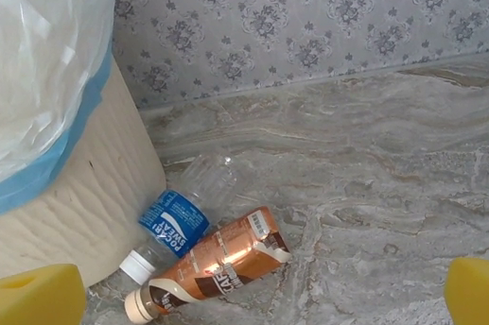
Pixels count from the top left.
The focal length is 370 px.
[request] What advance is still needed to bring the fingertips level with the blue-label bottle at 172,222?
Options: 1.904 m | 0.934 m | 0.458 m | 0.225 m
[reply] 0.225 m
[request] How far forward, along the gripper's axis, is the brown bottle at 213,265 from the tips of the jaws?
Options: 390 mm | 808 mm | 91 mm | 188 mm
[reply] 188 mm
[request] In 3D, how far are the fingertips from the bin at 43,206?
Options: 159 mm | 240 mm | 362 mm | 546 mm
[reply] 240 mm
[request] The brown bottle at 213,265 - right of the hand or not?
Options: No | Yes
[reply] No
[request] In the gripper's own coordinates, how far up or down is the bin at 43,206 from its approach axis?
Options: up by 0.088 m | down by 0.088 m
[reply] down by 0.088 m
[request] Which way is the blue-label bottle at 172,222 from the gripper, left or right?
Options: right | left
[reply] left
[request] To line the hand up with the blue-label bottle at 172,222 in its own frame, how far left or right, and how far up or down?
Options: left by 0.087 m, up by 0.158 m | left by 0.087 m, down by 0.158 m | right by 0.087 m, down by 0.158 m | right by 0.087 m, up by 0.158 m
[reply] left by 0.087 m, down by 0.158 m
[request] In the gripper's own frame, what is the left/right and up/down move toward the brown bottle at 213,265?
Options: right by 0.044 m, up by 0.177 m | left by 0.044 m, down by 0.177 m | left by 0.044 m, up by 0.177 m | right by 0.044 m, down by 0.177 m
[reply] left by 0.044 m, down by 0.177 m
